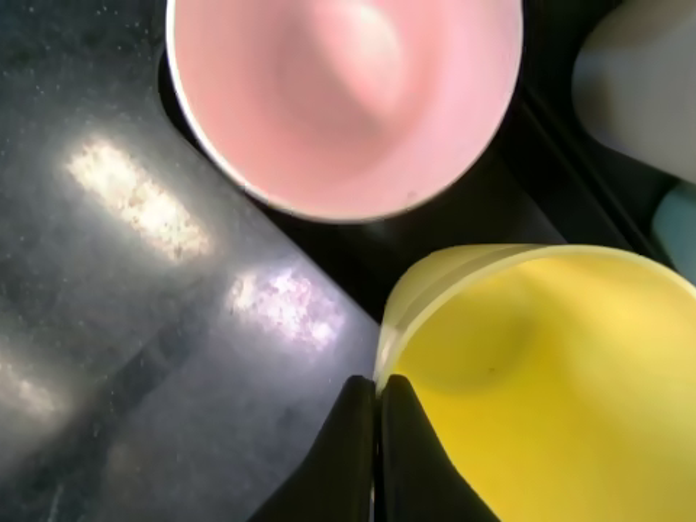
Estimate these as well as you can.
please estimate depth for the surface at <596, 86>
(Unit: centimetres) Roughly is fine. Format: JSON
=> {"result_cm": 16}
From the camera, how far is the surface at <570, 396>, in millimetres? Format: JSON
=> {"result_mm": 144}
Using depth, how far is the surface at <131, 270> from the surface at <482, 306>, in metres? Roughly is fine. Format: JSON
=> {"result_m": 0.15}
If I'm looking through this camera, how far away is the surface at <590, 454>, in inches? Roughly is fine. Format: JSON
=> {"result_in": 5}
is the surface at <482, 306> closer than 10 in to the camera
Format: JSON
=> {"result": true}
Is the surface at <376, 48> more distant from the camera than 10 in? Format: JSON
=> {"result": false}
